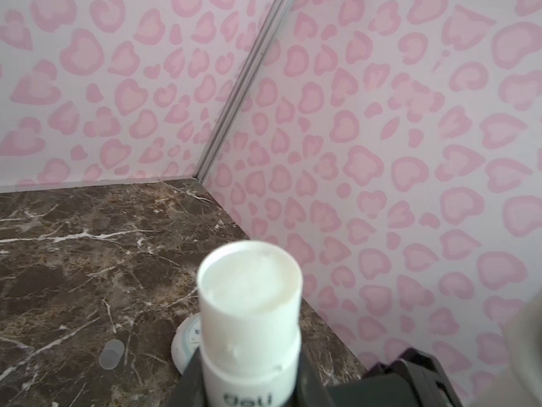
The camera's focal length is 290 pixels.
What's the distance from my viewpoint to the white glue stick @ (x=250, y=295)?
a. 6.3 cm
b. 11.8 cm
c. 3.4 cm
a.
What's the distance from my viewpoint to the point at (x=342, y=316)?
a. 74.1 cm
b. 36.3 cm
a.
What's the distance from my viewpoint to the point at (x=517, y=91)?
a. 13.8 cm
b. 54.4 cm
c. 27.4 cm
b.
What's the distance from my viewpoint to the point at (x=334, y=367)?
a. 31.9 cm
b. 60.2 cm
b.
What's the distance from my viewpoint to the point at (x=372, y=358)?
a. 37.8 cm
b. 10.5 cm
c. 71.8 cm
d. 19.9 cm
c.
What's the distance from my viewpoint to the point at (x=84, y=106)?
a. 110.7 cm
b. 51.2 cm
b.
